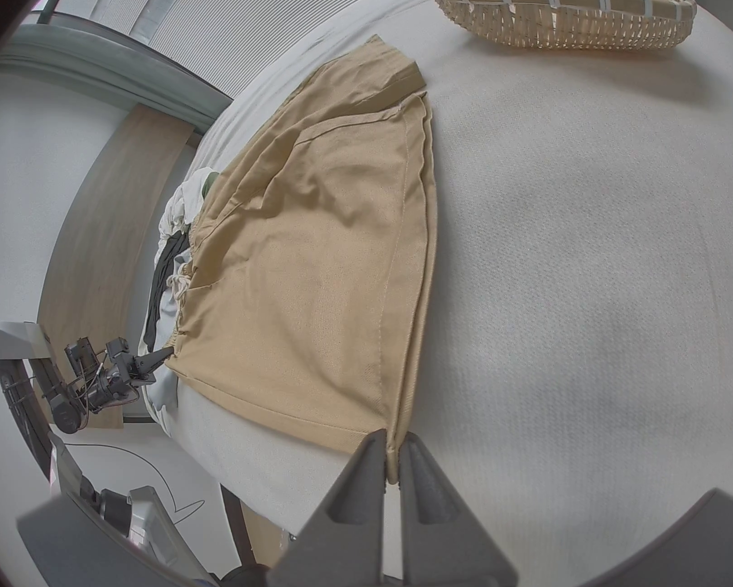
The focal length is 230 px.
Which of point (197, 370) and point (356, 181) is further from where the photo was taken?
point (197, 370)

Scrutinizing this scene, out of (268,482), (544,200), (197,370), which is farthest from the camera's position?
(197,370)

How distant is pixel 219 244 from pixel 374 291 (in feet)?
0.847

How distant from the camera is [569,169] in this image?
9.0 centimetres

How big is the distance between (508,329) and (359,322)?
80mm

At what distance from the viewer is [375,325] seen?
12.7 centimetres

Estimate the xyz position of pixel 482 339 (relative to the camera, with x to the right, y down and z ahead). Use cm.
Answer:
(5.7, 2.2, 10.6)

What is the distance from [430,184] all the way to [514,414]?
131 mm

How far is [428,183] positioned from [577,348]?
117mm

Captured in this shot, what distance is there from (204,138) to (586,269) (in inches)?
61.22

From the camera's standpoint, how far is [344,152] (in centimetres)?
16.8

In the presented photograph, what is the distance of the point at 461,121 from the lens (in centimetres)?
13.6

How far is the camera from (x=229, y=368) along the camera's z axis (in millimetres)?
219

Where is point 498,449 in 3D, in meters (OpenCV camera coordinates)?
(0.064, 0.076, 0.089)

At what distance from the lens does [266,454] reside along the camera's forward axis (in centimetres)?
18.7

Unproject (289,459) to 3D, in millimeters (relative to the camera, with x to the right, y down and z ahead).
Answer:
(-69, 139, 168)

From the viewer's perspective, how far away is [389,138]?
152mm

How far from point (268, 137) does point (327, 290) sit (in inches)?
8.51

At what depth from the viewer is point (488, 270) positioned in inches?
4.37

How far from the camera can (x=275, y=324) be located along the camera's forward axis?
0.617 ft

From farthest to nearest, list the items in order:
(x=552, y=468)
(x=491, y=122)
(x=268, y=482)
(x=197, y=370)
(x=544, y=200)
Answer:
(x=197, y=370), (x=268, y=482), (x=491, y=122), (x=544, y=200), (x=552, y=468)

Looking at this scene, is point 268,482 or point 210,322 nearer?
point 268,482

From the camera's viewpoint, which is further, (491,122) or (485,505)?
(491,122)
